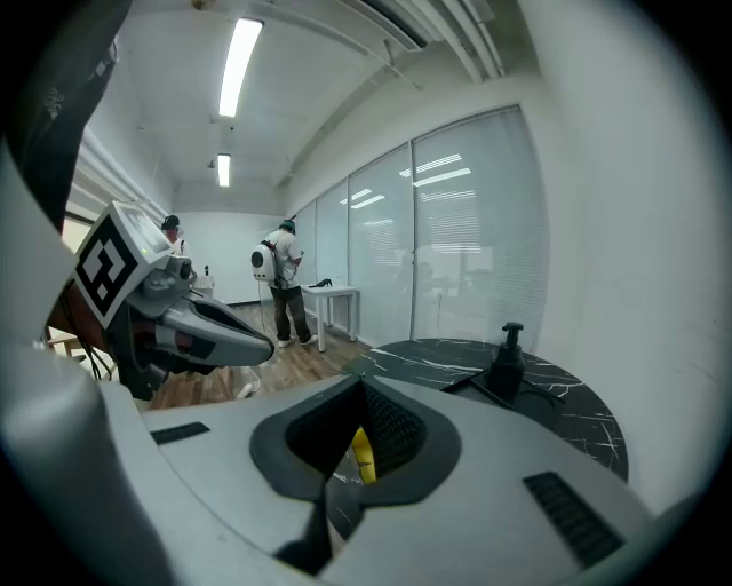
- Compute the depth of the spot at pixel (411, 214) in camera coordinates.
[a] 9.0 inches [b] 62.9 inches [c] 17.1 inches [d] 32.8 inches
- b
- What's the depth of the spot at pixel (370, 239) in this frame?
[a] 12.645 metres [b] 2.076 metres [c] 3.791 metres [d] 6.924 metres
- b
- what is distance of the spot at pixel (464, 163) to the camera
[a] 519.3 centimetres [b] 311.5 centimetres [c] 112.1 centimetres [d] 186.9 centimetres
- c
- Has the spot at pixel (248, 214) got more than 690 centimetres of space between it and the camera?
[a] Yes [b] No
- b
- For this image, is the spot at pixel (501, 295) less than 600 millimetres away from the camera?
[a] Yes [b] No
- b
